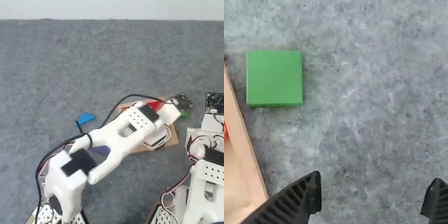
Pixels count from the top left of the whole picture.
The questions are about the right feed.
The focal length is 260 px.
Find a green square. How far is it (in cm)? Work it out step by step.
Location: (273, 77)
Opposite edges: (274, 49), (275, 106)
Apparent size = √((275 - 274)² + (106 - 49)²) = 57 px
True size ≈ 3.8 cm
Distance = focal length × true size / apparent size = 260 × 3.8 / 57 = 17.3 cm
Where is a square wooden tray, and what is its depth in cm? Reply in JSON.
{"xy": [240, 130], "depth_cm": 16.3}
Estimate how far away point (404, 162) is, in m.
0.18
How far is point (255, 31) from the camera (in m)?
0.18
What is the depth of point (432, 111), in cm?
18.5
